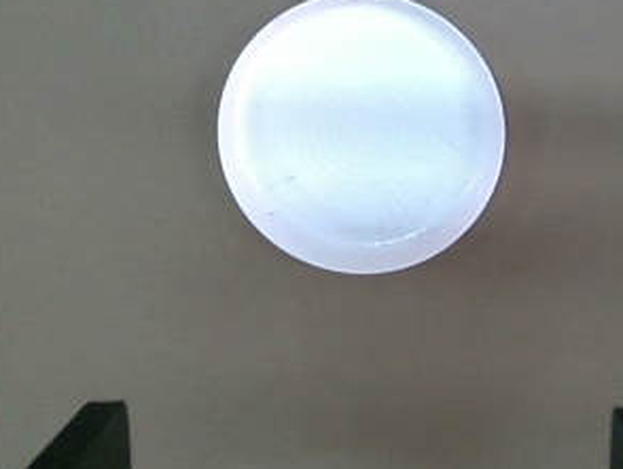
Operator: Tell me the distance from the camera to point column 234, row 35. Report lengths in cm.
Robot: ~53.3 centimeters
Operator: Which one is closer to the lens, point column 562, row 98 or point column 145, row 425, in this image?
Robot: point column 562, row 98
Operator: Depth estimate for point column 431, row 438, please. Report lengths in cm.
Robot: ~59.9 centimeters
